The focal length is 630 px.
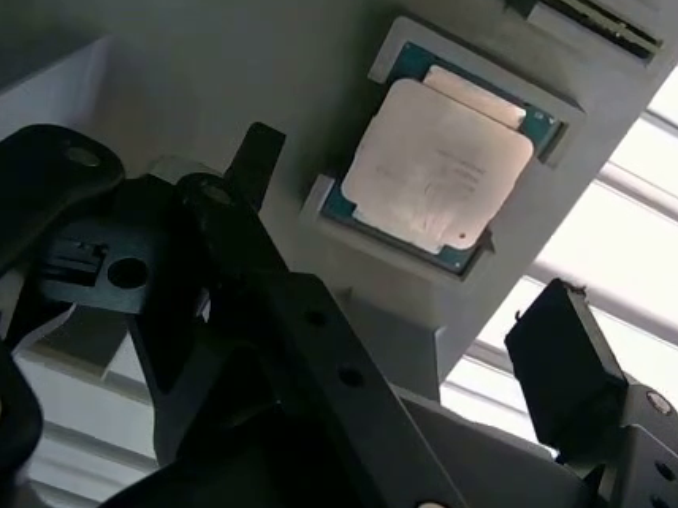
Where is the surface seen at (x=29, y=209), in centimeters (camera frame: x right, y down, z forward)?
(-4.1, -0.6, 8.5)

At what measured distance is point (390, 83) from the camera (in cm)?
16.3

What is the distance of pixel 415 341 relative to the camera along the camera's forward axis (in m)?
0.207

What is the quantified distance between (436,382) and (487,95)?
88 mm

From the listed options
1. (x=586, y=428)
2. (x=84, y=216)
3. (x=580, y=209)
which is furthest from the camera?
(x=580, y=209)

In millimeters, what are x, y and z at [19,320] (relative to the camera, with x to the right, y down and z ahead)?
(-45, 9, 90)

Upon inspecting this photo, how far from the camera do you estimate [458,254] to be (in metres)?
0.186

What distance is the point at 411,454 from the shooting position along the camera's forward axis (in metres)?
0.069

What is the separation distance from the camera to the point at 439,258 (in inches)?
7.43

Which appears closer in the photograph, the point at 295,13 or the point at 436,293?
the point at 295,13

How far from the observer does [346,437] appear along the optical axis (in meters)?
0.068

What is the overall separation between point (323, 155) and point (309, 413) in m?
0.124

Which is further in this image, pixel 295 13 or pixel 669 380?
pixel 669 380

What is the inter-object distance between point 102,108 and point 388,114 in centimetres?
8.5

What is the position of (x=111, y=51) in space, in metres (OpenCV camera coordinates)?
(-0.063, -0.056, 0.177)

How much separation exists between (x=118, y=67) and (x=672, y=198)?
0.563 ft

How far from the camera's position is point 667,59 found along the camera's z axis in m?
0.164

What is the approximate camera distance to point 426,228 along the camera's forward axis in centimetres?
18.0

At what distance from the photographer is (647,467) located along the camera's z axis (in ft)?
0.290

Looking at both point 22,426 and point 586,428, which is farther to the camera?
point 586,428

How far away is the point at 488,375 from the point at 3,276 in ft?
0.624

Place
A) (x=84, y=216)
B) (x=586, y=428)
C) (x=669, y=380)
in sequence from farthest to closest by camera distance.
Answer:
(x=669, y=380)
(x=586, y=428)
(x=84, y=216)
